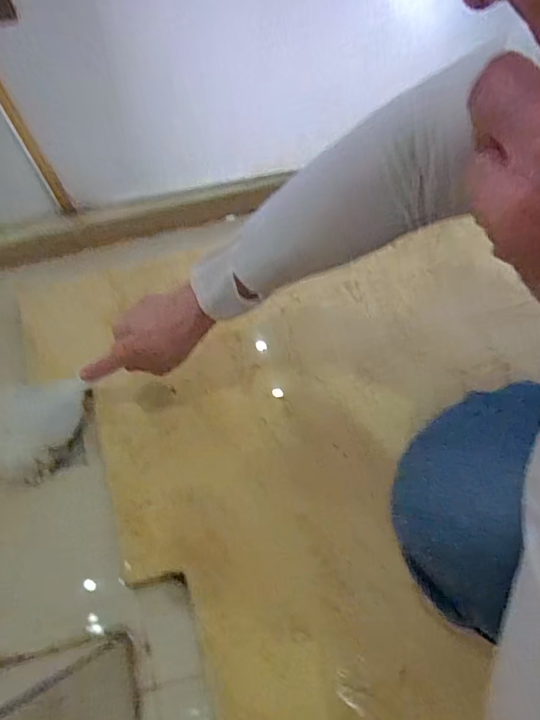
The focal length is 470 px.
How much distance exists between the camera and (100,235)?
0.703m

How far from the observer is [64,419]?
57.6cm

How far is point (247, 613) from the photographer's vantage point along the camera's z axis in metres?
0.502

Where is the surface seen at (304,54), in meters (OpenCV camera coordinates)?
(0.038, -0.333, 0.604)

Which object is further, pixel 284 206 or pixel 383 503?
pixel 383 503

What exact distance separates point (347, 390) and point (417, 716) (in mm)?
378

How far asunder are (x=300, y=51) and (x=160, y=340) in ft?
1.253

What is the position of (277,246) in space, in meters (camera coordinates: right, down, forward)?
(0.005, -0.080, 0.379)

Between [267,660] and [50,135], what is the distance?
0.642m

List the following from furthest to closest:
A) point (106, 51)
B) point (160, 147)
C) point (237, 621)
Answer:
point (160, 147) > point (106, 51) > point (237, 621)

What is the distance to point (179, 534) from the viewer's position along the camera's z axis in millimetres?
527

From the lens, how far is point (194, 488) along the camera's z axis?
546mm

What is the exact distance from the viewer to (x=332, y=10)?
554 mm

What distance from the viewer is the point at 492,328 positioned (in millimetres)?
613

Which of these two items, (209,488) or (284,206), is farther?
(209,488)

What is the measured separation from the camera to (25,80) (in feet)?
1.700

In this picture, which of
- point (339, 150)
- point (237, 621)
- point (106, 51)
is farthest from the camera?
point (106, 51)

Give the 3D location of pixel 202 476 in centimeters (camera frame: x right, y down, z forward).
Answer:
(-8.1, 14.6, 55.1)

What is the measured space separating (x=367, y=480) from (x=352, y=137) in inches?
14.23

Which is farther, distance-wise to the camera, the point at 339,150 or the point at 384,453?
the point at 384,453

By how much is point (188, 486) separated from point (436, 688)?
1.157ft

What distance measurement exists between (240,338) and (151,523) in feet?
0.841

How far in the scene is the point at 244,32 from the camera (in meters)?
0.586
